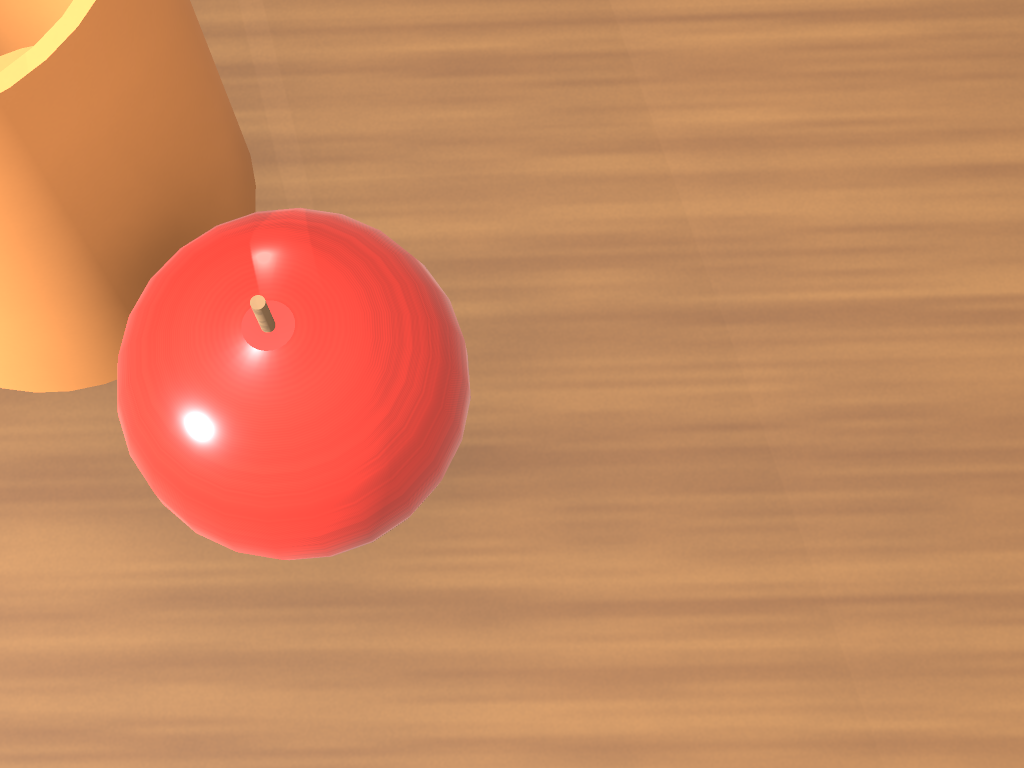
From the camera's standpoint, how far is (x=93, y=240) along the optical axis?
348 millimetres

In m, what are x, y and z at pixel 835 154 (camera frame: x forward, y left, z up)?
(0.407, -0.064, 0.045)

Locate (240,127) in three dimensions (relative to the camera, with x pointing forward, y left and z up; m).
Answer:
(0.417, 0.055, 0.052)

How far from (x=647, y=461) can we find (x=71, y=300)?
11.0 cm

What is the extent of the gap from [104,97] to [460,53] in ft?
0.379

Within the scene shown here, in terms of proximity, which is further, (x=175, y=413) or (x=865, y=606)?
(x=865, y=606)

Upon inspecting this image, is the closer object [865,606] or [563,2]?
[865,606]

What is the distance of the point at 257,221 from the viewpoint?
0.355 m

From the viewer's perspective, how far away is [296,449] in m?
0.338

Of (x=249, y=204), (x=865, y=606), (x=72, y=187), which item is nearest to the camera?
(x=72, y=187)

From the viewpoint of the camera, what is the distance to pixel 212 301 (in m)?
0.343

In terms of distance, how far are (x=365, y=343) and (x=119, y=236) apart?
4.8 centimetres

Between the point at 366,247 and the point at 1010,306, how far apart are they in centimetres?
12.7

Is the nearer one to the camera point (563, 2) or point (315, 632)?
point (315, 632)

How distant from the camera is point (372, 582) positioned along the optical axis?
1.257 feet

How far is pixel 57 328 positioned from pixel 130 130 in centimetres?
5.3

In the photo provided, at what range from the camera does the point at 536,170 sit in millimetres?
410

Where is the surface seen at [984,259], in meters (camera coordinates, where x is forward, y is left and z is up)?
(0.398, -0.091, 0.024)

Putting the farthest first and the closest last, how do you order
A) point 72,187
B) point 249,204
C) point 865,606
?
point 249,204, point 865,606, point 72,187

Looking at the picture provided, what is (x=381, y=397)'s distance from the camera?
341mm

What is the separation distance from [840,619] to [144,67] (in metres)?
0.158

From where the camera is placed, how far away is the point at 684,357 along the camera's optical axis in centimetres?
39.5

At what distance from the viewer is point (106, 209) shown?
343mm
